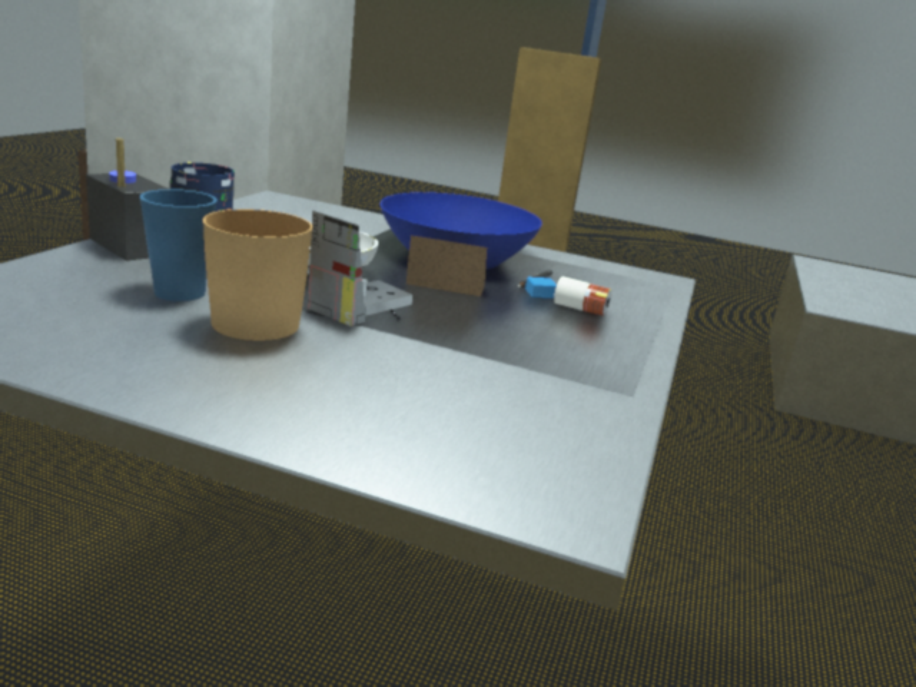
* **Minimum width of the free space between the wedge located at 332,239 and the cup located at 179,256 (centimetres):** 9.9
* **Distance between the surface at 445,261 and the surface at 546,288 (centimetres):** 12.9
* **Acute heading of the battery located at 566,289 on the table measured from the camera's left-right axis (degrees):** 25
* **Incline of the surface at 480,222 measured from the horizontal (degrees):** 51
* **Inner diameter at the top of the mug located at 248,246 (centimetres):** 9.7
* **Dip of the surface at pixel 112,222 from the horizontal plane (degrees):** 90
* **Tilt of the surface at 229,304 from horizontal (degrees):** 85
